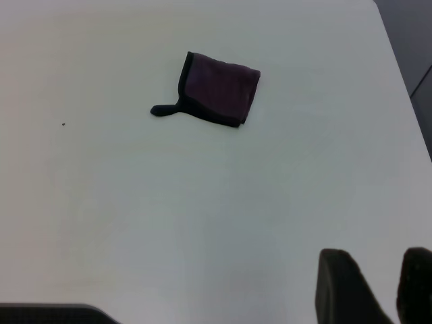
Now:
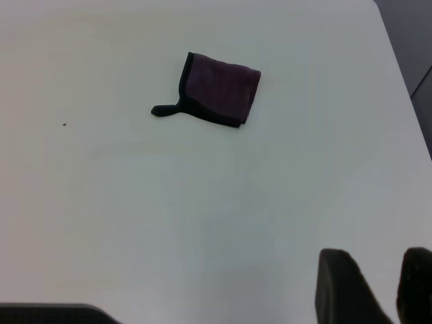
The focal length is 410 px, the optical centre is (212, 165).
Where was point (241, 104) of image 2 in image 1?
[241, 104]
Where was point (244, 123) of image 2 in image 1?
[243, 123]
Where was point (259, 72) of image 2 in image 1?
[259, 72]
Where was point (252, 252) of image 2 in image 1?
[251, 253]
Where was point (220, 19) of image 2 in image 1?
[219, 18]
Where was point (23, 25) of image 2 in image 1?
[22, 25]
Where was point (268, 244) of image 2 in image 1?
[267, 244]
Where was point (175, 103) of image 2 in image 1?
[175, 103]
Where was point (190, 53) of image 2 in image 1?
[189, 53]
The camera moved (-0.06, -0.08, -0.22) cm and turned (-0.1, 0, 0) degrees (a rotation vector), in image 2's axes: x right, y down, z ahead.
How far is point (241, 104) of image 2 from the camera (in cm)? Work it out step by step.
Match in image 1: (241, 104)
Lens distortion: small
Corrected for the turn = (241, 104) rotated by (0.1, 0, 0) degrees = (241, 103)
Shift in y = 103 - 104 = -1 px, too small to triangulate
Depth ≈ 60.1 cm
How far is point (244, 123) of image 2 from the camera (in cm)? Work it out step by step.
Match in image 1: (243, 123)
Lens distortion: small
Corrected for the turn = (243, 123) rotated by (0.1, 0, 0) degrees = (243, 122)
Shift in x = 243 - 244 = -1 px, too small to triangulate
Depth ≈ 60.2 cm
